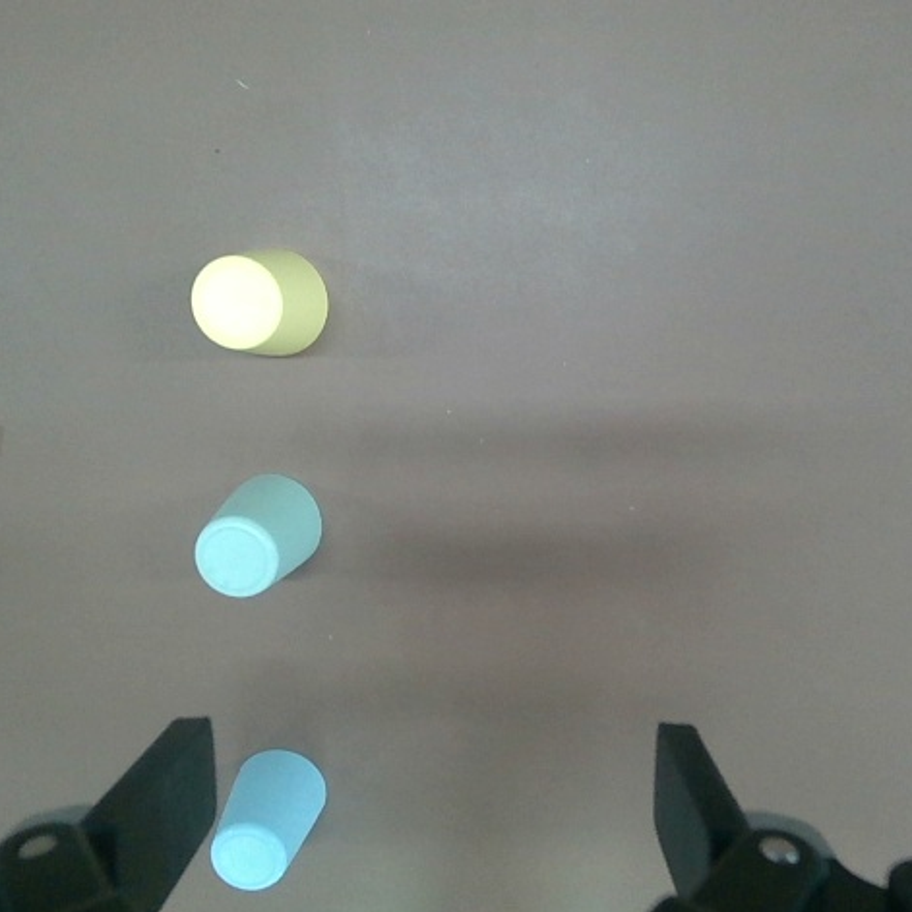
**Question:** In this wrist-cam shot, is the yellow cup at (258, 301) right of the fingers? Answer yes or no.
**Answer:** no

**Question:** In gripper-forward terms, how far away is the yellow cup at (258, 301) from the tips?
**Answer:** 31.0 cm

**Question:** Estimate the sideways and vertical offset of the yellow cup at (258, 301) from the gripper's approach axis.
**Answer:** left 12.9 cm, up 12.7 cm

